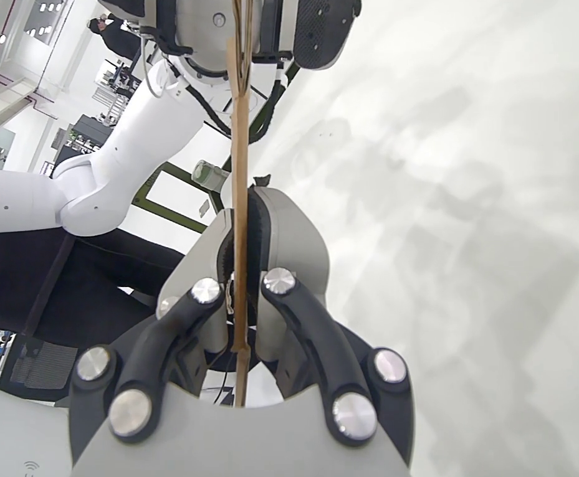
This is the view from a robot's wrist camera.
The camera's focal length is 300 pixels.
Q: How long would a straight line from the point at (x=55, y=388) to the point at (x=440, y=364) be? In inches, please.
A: It comes to 53.0 inches.
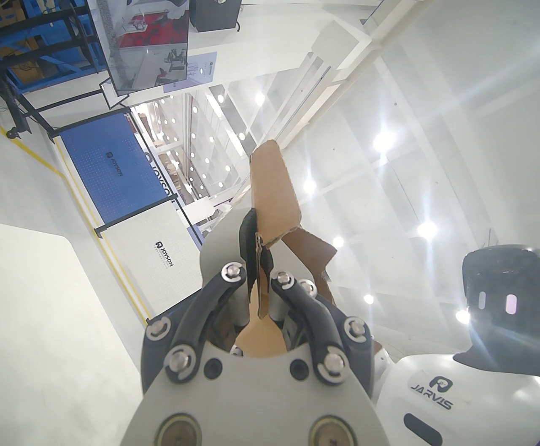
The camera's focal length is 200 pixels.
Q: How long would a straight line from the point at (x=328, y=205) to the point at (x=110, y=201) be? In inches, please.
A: It comes to 183.8 inches.
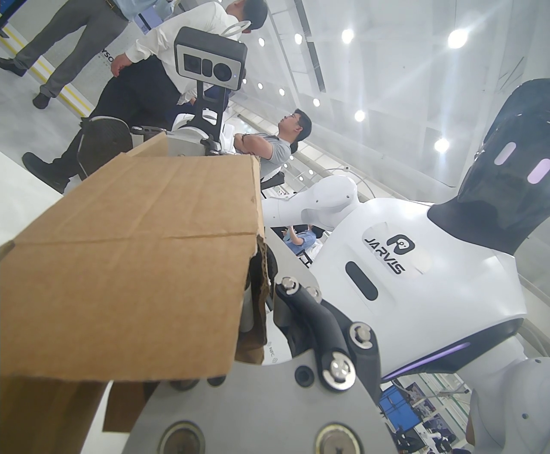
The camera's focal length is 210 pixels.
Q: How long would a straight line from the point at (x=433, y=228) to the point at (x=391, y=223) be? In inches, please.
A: It comes to 2.3 inches.
